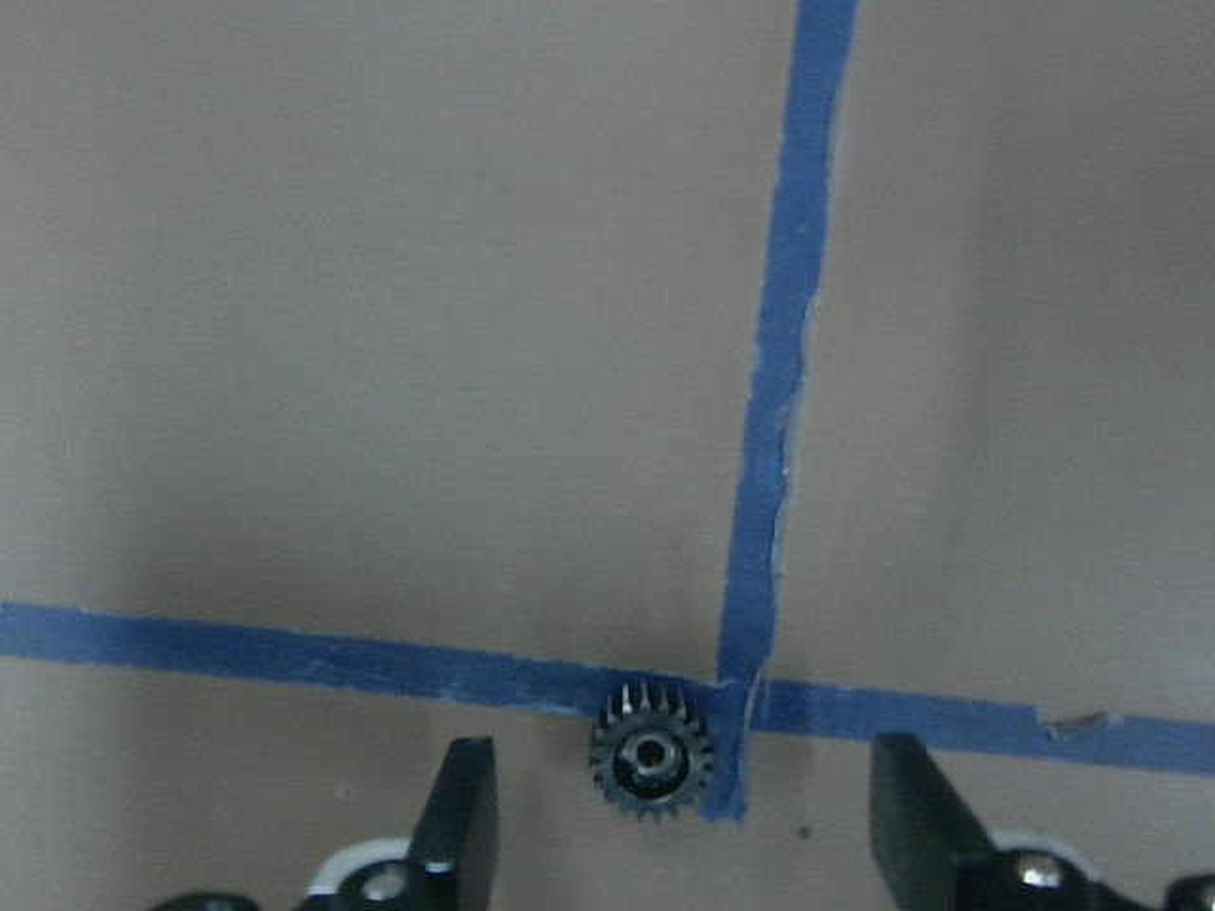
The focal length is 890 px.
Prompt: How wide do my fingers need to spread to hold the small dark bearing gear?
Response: 0.8 inches

